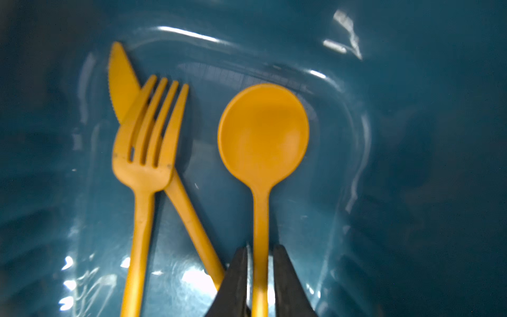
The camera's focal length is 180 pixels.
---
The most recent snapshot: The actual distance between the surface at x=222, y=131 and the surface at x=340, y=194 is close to 6.9 centimeters.
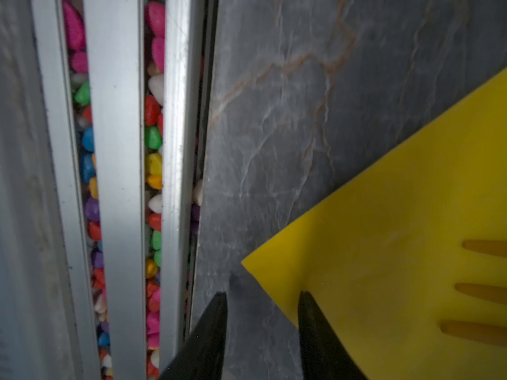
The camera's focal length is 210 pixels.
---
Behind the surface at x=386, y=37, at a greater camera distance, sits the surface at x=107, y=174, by 2.9 centimeters.
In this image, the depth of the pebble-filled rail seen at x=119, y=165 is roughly 9.4 centimeters.
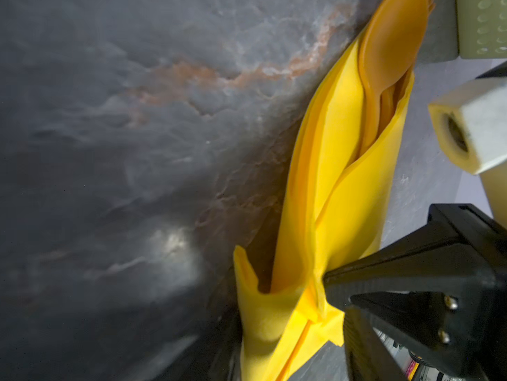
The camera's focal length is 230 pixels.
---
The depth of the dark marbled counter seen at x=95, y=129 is 5.8 centimeters.
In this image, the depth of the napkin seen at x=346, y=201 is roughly 12.6 centimeters.
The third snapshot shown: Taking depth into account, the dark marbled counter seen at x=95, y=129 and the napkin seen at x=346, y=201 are 11.3 centimeters apart.
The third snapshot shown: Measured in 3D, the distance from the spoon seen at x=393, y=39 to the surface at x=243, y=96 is 9.0 centimeters.
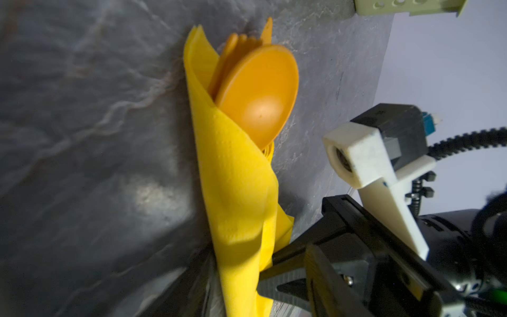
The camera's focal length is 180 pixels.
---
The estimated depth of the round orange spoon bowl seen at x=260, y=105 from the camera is 6.7 centimeters.
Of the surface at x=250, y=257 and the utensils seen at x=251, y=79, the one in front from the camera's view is the utensils seen at x=251, y=79.
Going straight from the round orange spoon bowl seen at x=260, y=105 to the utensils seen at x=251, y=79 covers 1.0 centimeters.
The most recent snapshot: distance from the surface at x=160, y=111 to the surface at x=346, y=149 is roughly 8.8 centimeters
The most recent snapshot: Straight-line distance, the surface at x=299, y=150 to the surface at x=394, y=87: 50.5 centimeters.
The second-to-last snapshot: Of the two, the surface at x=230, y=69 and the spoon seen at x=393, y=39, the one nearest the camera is the surface at x=230, y=69.
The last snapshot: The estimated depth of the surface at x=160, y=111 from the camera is 6.1 centimeters.
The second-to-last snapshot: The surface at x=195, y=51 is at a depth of 6.6 centimeters.
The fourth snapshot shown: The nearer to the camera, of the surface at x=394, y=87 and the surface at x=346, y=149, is the surface at x=346, y=149.
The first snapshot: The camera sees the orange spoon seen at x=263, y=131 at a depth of 8.3 centimeters.
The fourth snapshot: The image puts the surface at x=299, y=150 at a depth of 16.2 centimeters.
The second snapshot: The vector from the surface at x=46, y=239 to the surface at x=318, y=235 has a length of 12.6 centimeters.
